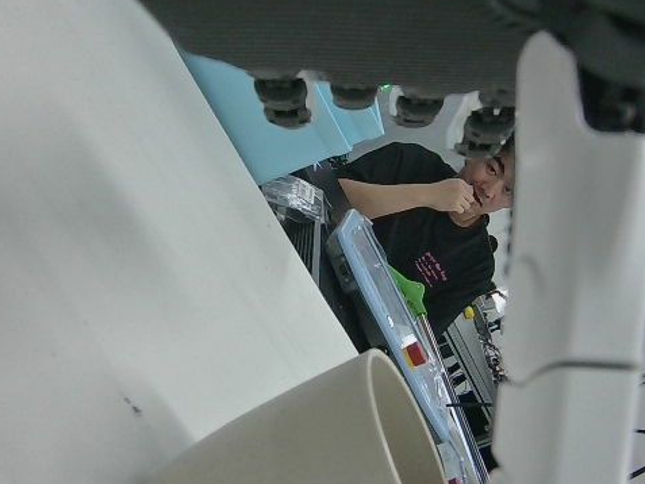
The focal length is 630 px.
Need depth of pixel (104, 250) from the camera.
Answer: Approximately 29.7 cm.
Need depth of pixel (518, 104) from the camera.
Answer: Approximately 8.2 cm.
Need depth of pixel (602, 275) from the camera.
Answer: Approximately 7.8 cm.
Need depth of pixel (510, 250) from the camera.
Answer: Approximately 8.7 cm.
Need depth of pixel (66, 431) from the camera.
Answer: Approximately 22.6 cm.
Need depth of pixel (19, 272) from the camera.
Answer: Approximately 24.0 cm.
